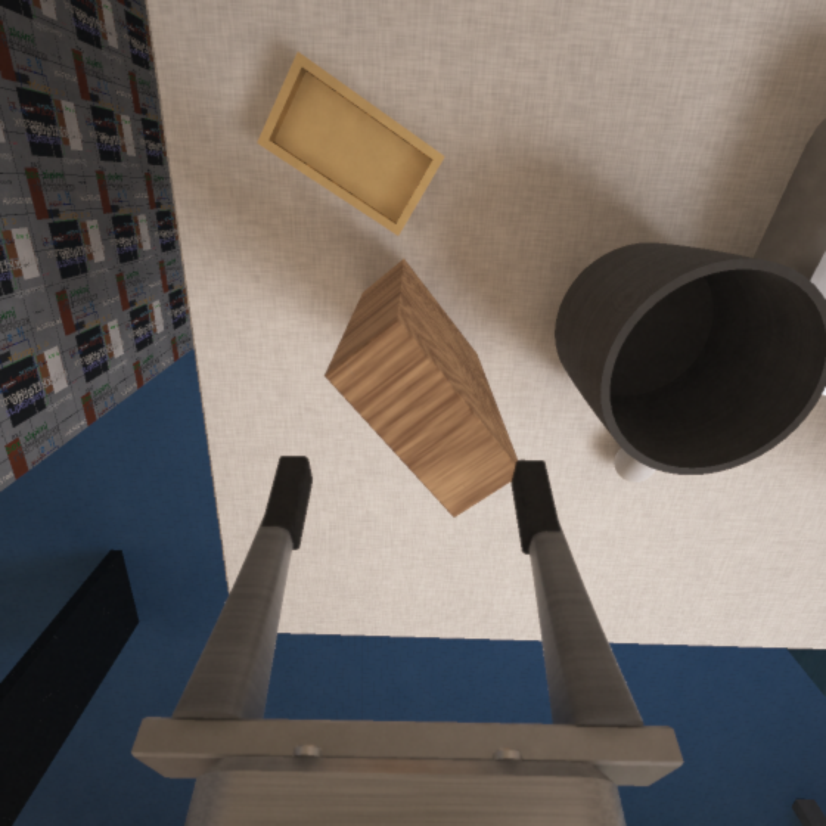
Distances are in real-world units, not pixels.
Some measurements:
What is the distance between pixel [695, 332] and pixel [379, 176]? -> 22.0 cm.
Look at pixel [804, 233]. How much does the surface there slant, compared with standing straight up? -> 0°.
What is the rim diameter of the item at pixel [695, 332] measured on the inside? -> 10.0 cm.
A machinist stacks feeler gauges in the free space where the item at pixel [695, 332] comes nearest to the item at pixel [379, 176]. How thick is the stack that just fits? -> 10.6 cm.
